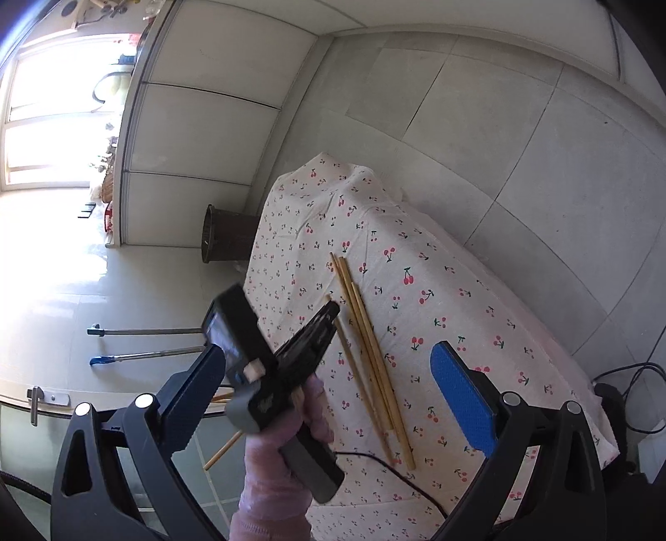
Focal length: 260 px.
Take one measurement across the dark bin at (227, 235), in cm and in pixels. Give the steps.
Real size ≈ 21.1 cm
Edges: (222, 260), (233, 212)
Size in the image = √((233 − 222)² + (260 − 212)²) = 49 px
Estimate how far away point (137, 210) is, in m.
0.941
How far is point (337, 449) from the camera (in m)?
0.329
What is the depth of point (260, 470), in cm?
17.4
